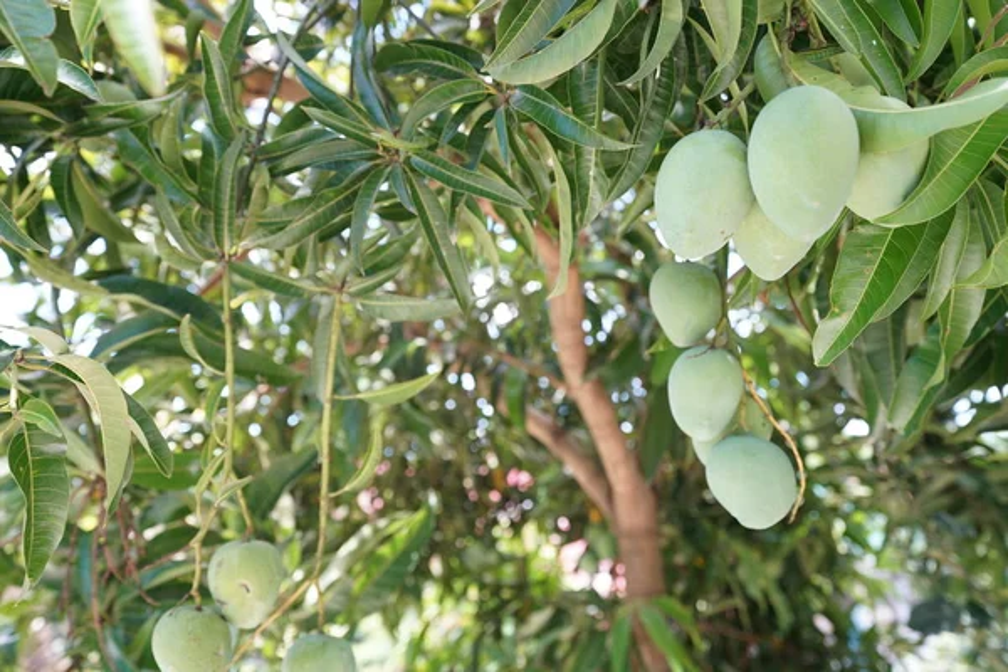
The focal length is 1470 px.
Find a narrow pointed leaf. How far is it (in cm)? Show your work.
Pixel: (41, 496)
Opposite edges: (37, 432), (37, 582)
Size in the image = 582 - 432 = 150 px
True size ≈ 12.0 cm
Distance from the camera = focal length * true size / size in the image = 1470 * 12.0 / 150 = 117.6 cm
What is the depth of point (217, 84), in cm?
129.9
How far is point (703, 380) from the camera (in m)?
1.188
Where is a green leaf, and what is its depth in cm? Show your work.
Pixel: (583, 155)
Opposite edges: (588, 61), (588, 222)
Size in the image = 222 - 61 = 161 px
True size ≈ 13.0 cm
Distance from the camera = focal length * true size / size in the image = 1470 * 13.0 / 161 = 118.7 cm
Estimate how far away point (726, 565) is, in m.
2.911
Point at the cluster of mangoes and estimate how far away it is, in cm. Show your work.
Pixel: (780, 180)
Opposite edges: (659, 217), (924, 140)
Size in the image = sqrt((924 - 659)^2 + (217 - 140)^2) = 276 px
True size ≈ 18.7 cm
Distance from the camera = focal length * true size / size in the image = 1470 * 18.7 / 276 = 99.6 cm
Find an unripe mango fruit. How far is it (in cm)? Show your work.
Pixel: (803, 160)
Opposite edges: (798, 237), (808, 86)
Size in the image = sqrt((808 - 798)^2 + (237 - 86)^2) = 151 px
True size ≈ 9.8 cm
Distance from the camera = focal length * true size / size in the image = 1470 * 9.8 / 151 = 95.4 cm
